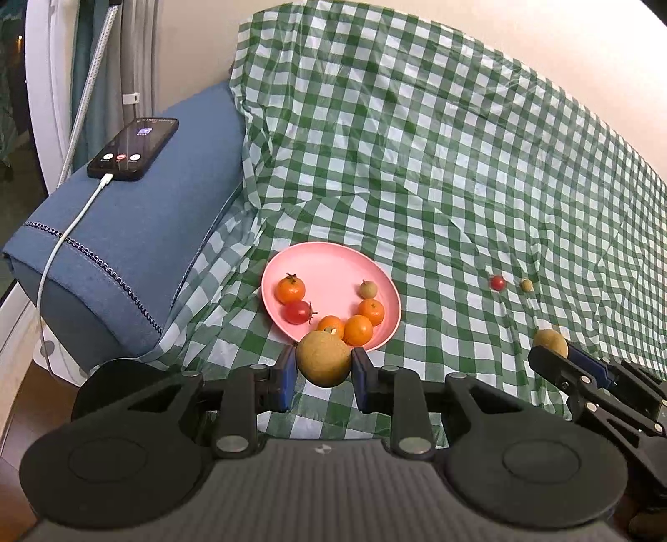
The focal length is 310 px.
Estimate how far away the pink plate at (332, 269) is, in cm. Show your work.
Real span ~ 20.0 cm
Opposite edges: (261, 284), (400, 303)
Span in pixels = sqrt((400 - 261)**2 + (303 - 284)**2) = 140 px
Depth = focal length * real span / span in pixels = 310 * 20.0 / 140 = 44.3 cm
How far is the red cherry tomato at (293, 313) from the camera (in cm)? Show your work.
Real span ~ 3.8 cm
Opposite edges: (284, 317), (312, 307)
Span in pixels = sqrt((312 - 284)**2 + (317 - 307)**2) = 30 px
Depth = focal length * real span / span in pixels = 310 * 3.8 / 30 = 39.3 cm
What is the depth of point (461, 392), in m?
0.082
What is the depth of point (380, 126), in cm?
64.5
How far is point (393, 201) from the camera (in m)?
0.652
